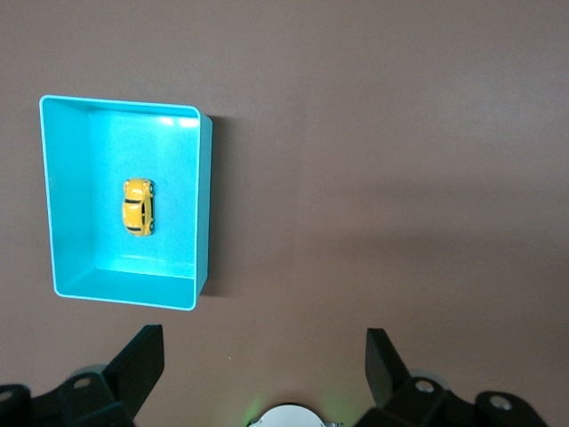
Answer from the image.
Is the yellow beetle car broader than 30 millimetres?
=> Yes.
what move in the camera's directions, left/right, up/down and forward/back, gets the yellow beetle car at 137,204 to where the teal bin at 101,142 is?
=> 71 millimetres left, then 111 millimetres up, then 14 millimetres forward.
